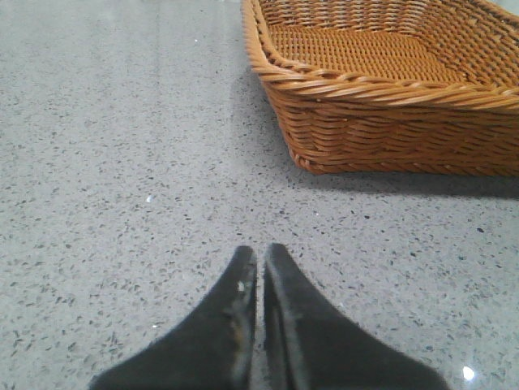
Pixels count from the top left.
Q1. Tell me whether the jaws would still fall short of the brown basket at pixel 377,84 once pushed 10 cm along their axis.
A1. no

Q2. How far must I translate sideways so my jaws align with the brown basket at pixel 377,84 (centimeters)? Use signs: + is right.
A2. 5.4

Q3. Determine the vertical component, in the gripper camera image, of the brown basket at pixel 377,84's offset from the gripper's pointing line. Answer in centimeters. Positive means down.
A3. -4.8

